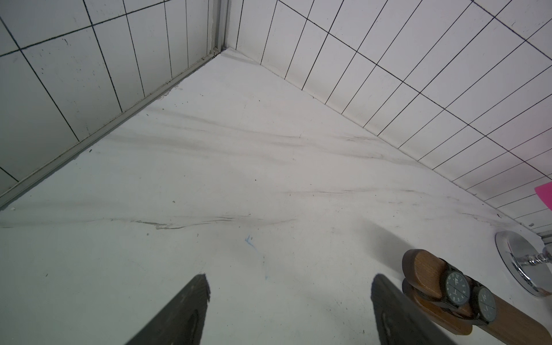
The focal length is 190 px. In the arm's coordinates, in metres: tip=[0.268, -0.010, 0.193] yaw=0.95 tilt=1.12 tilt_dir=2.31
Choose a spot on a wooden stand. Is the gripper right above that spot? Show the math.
Wooden stand: pixel (514, 328)
Spot straight below the gripper: (226, 303)
Offset right in the image ≈ 0.392 m
Offset up in the image ≈ -0.029 m
Image right, in the arm's axes = (cos(yaw), sin(yaw)) = (cos(0.95), sin(0.95)) = (0.582, 0.813)
Image up, in the arm's axes = (-sin(yaw), cos(yaw)) = (-0.813, 0.582)
Move = offset right * image right + offset up * image up = 0.392 * (0.582, 0.813) + (-0.029) * (-0.813, 0.582) = (0.252, 0.302) m
Goal = tip + move = (0.268, -0.010) + (0.252, 0.302) = (0.520, 0.292) m
Distance to move = sqrt(0.252^2 + 0.302^2) = 0.393 m
Lined up (within 0.02 m)? 0.393 >= 0.02, so no
